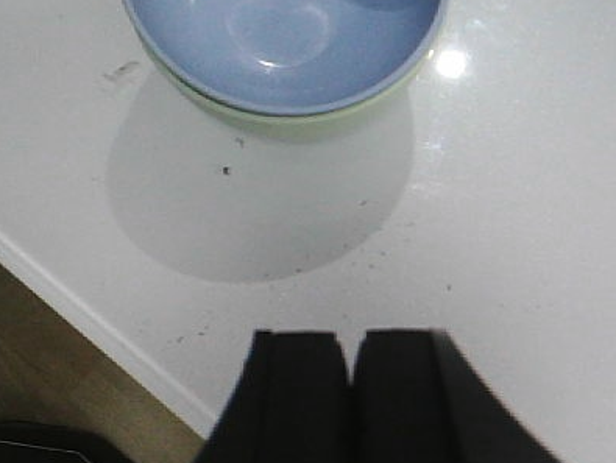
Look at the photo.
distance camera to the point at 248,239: 342 mm.
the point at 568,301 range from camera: 329 mm.
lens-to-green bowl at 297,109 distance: 295 mm.
